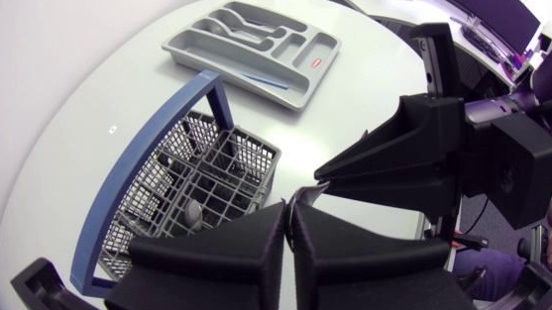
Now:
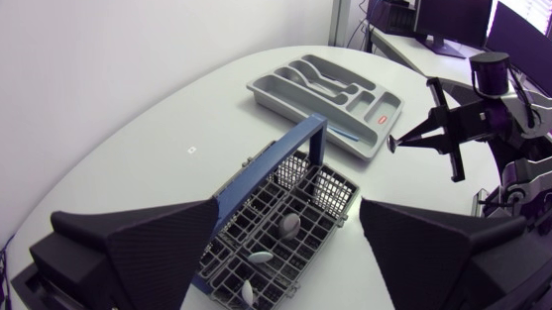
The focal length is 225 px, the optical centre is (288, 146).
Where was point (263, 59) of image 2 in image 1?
[184, 14]
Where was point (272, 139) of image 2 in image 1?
hidden
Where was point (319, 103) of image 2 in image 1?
[243, 53]
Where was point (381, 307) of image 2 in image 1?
hidden
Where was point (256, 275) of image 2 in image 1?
hidden
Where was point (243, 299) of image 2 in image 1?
hidden
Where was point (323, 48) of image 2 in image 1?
out of view
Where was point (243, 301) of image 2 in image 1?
hidden
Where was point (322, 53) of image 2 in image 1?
out of view
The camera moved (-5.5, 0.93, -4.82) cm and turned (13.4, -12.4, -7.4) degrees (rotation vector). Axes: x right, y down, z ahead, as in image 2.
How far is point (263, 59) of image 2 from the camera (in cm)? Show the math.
Match in image 1: (184, 14)
Lens distortion: too large to triangulate
Depth ~ 79.0 cm
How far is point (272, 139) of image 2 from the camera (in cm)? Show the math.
Match in image 1: hidden, so can't triangulate
Depth ~ 51.0 cm
